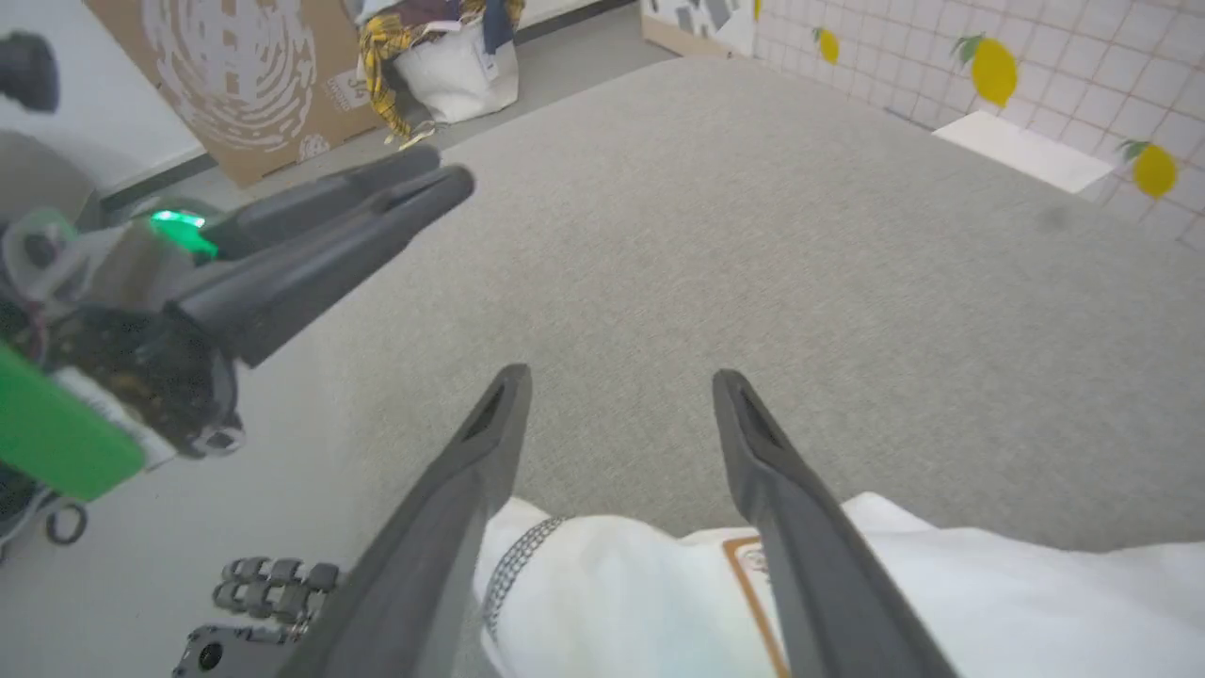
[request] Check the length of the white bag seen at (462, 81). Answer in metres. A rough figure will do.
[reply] approximately 0.3 metres
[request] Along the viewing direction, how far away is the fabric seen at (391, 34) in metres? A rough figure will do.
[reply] approximately 1.2 metres
